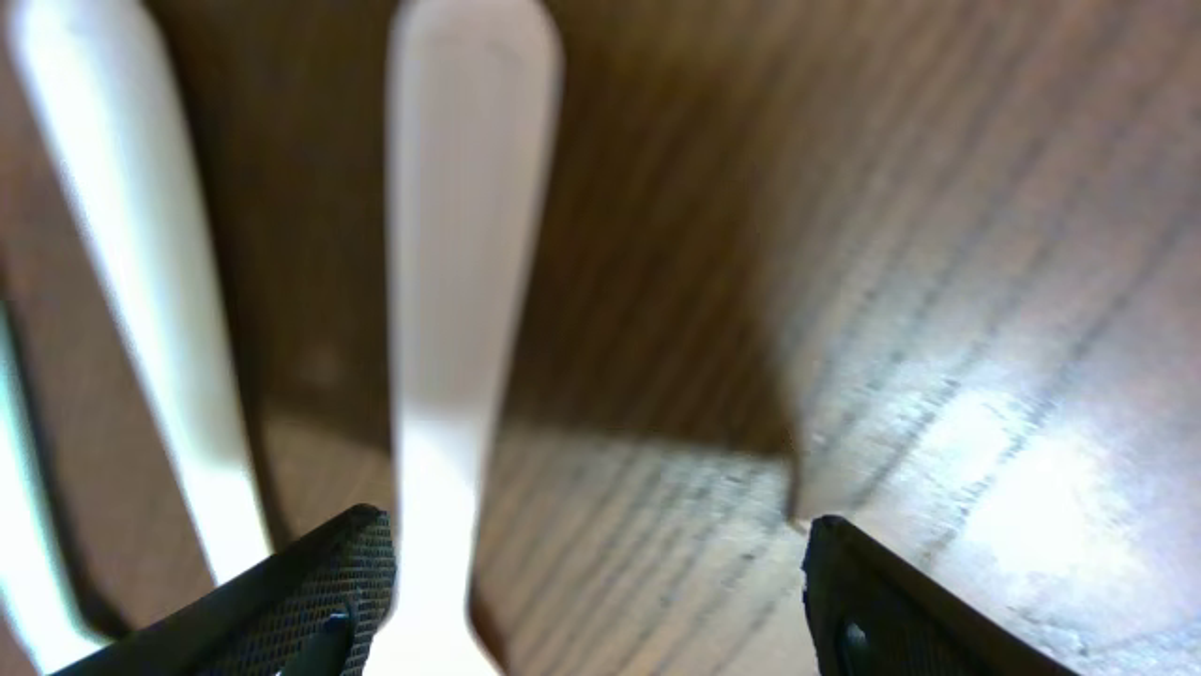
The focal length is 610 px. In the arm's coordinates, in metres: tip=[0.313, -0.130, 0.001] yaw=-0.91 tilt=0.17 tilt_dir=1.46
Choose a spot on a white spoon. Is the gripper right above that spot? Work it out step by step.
White spoon: at (473, 59)
Going straight down, the gripper lands at: (604, 506)
Offset right in the picture ~ -0.018 m
Offset up in the picture ~ 0.073 m
Picture right, in the arm's axes = (cos(yaw), sin(yaw)) = (cos(-0.91), sin(-0.91)) = (0.614, -0.790)
Picture up, in the arm's axes = (-sin(yaw), cos(yaw)) = (0.790, 0.614)
Move = offset right * picture right + offset up * picture up = -0.018 * (0.614, -0.790) + 0.073 * (0.790, 0.614) = (0.047, 0.059) m
Goal = tip + move = (0.313, -0.130) + (0.047, 0.059) = (0.360, -0.071) m
Distance to move = sqrt(0.047**2 + 0.059**2) = 0.075 m
Lined up (within 0.02 m)? 0.075 >= 0.02, so no
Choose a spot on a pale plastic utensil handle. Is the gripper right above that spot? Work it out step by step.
Pale plastic utensil handle: at (89, 55)
Going straight down, the gripper lands at: (604, 506)
Offset right in the picture ~ -0.078 m
Offset up in the picture ~ 0.074 m
Picture right, in the arm's axes = (cos(yaw), sin(yaw)) = (cos(-0.91), sin(-0.91)) = (0.614, -0.790)
Picture up, in the arm's axes = (-sin(yaw), cos(yaw)) = (0.790, 0.614)
Move = offset right * picture right + offset up * picture up = -0.078 * (0.614, -0.790) + 0.074 * (0.790, 0.614) = (0.011, 0.107) m
Goal = tip + move = (0.313, -0.130) + (0.011, 0.107) = (0.324, -0.023) m
Distance to move = sqrt(0.011**2 + 0.107**2) = 0.108 m
Lined up (within 0.02 m)? 0.108 >= 0.02, so no
